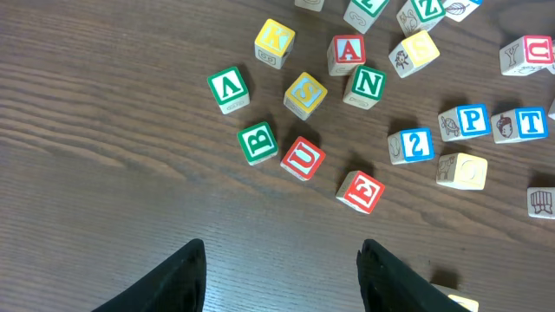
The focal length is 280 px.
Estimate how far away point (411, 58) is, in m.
0.273
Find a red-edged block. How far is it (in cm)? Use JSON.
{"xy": [305, 156], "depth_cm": 25.6}
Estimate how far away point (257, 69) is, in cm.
29.4
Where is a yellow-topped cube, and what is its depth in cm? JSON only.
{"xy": [274, 42], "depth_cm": 26.7}
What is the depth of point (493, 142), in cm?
29.9
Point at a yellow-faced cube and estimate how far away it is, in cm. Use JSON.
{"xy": [307, 92], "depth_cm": 26.3}
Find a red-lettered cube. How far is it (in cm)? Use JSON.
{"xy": [361, 190], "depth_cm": 25.5}
